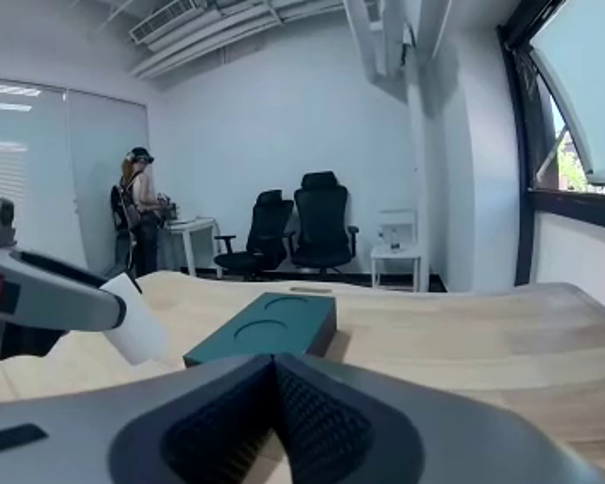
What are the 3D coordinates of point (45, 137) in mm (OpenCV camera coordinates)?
(-2505, -1015, 1700)

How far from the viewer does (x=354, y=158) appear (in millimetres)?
2434

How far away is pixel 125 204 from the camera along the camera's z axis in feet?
7.493

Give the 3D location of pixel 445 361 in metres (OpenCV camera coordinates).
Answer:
(0.220, 0.183, 0.358)

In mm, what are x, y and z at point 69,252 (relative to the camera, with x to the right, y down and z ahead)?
(-2368, 132, 2032)

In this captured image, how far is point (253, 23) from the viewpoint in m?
2.047

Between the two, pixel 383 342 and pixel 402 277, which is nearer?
pixel 383 342

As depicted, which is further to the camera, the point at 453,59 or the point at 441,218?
the point at 441,218

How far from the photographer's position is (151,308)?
62.3cm

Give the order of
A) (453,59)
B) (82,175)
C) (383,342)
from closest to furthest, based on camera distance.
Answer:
(383,342), (453,59), (82,175)

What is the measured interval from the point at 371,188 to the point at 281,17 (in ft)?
6.291

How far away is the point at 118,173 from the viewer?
2551 mm

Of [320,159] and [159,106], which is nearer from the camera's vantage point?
[320,159]

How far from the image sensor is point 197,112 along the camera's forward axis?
279.8cm

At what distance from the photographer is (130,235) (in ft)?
7.774

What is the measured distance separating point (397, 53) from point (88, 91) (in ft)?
10.267

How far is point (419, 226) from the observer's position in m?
2.010

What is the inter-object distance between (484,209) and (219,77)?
2996mm

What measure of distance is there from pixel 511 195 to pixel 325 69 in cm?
208.0

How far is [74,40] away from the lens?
170.5 centimetres

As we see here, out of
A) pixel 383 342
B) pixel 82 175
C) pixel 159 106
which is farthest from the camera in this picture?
pixel 159 106

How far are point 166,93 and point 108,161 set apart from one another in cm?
126.6

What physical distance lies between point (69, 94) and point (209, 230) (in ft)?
7.480
